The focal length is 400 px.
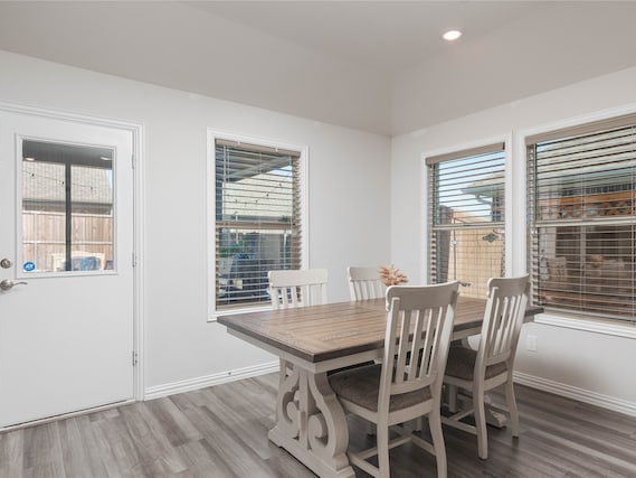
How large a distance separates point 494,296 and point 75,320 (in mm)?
2842

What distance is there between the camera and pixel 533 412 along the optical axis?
9.29 feet

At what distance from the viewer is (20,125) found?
9.05 ft

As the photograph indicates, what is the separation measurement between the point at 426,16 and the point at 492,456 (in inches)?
119

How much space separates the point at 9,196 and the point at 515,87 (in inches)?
155

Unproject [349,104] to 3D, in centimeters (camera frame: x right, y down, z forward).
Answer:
(33, -141, 417)

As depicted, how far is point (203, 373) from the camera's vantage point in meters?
3.48

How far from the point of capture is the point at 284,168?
4.09 meters

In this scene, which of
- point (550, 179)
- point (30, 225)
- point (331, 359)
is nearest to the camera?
point (331, 359)

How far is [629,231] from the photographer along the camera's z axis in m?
2.89

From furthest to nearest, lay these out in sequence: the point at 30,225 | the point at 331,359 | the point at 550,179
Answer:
1. the point at 550,179
2. the point at 30,225
3. the point at 331,359

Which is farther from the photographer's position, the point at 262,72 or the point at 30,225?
the point at 262,72

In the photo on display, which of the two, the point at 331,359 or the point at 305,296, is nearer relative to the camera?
the point at 331,359

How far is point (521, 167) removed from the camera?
11.5 ft

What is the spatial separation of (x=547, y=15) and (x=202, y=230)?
315 centimetres

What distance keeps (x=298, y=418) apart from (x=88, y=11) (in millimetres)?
2872

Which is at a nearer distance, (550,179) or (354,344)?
(354,344)

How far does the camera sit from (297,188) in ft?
13.6

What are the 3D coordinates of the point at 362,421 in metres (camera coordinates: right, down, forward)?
(0.31, 1.26, 2.75)

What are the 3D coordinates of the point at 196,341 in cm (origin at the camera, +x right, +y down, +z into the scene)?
(-104, 88, 346)

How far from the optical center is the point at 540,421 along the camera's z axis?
2682 millimetres

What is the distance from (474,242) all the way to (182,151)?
290 centimetres

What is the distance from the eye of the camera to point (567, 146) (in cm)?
324
